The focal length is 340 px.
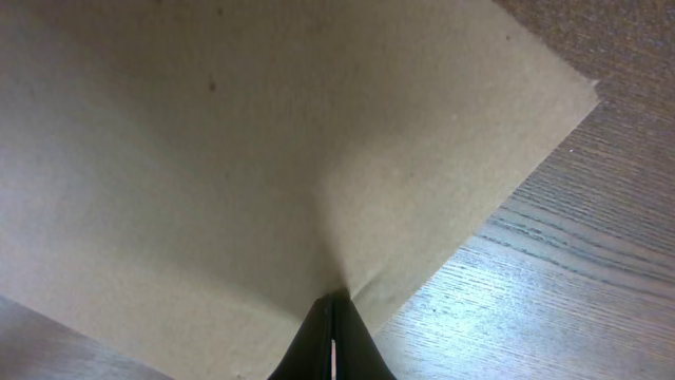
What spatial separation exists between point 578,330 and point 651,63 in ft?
0.53

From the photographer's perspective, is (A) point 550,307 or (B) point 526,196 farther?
(A) point 550,307

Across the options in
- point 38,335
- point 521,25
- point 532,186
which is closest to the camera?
point 521,25

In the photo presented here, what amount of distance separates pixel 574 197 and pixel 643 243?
2.06 inches

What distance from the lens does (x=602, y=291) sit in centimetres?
20.6

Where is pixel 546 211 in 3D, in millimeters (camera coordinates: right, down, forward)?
(118, 13, 188)

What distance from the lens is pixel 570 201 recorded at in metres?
0.19

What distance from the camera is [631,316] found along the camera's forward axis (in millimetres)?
211

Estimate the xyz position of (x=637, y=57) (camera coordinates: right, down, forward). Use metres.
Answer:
(0.141, -0.061, 0.158)

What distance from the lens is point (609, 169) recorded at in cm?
17.8

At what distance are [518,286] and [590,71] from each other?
0.12 metres

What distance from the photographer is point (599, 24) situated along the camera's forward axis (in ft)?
0.50

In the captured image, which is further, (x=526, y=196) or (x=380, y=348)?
(x=380, y=348)

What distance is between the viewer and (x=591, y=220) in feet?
0.62

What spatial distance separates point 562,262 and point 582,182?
50 millimetres

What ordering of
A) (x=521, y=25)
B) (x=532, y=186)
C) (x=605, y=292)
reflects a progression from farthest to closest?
(x=605, y=292) → (x=532, y=186) → (x=521, y=25)

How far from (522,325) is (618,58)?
161 millimetres

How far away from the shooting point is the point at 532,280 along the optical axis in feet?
0.67

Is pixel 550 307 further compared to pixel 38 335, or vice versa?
pixel 38 335

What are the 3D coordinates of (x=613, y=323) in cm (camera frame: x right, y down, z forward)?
(17.6, 8.5, 21.4)

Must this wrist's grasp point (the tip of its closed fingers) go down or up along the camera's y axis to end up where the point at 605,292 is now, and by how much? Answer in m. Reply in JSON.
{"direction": "down", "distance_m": 0.028}

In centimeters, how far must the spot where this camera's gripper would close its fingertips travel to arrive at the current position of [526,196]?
14.2

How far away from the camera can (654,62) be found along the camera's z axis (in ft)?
0.52

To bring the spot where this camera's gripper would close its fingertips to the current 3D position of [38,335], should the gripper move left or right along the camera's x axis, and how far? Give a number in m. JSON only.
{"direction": "left", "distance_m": 0.216}

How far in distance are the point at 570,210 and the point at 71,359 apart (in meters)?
0.35

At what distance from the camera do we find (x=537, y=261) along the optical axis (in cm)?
20.0

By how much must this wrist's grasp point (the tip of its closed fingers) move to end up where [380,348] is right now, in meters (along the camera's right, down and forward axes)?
(0.031, 0.074, 0.138)
